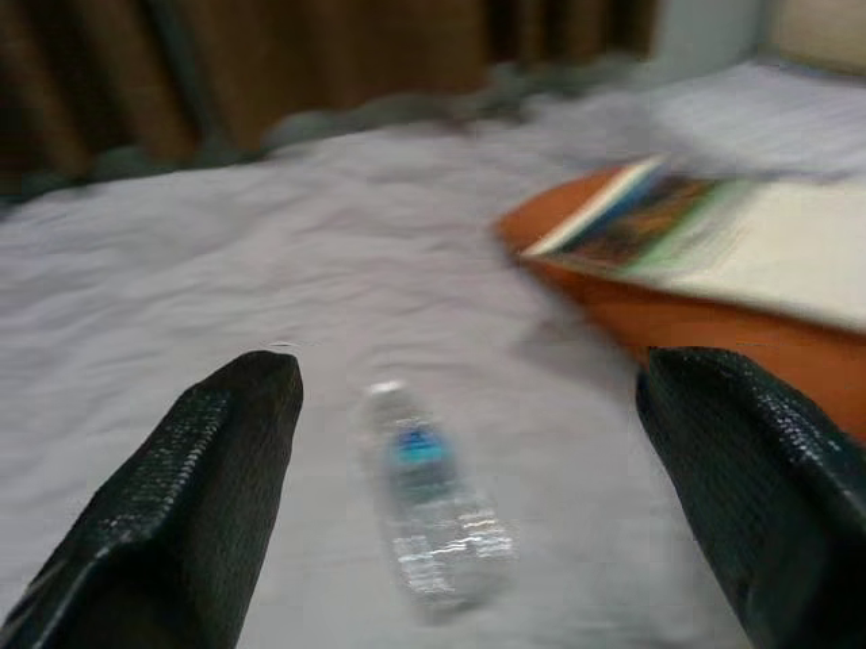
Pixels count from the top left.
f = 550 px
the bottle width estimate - 8.0 centimetres
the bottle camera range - 41.4 centimetres
